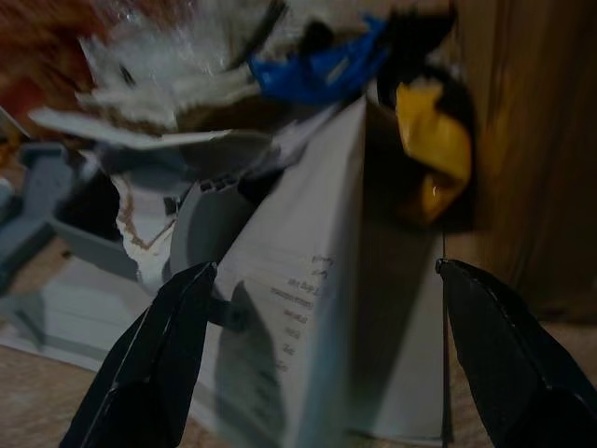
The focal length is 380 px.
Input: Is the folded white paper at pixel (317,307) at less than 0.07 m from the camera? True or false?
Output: false
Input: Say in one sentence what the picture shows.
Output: A gripper with two dark fingers is positioned around a bent sheet of white paper in a dimly lit pile of mixed clutter.
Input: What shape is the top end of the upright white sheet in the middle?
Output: A narrow point
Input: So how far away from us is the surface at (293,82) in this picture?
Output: roughly 0.177 m
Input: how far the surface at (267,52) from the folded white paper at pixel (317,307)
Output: roughly 0.168 m
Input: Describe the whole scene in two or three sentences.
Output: A dim, blurry view shows a cluttered heap of papers, plastic and other odds and ends, with a bent sheet of printed white paper standing up in the middle. Blue and yellow pieces of material lie near the top, and there are grey objects on the left and a brown wooden-looking surface on the right. Two dark gripper fingers reach in from the bottom on either side of the paper.
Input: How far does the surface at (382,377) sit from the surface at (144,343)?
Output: roughly 0.076 m
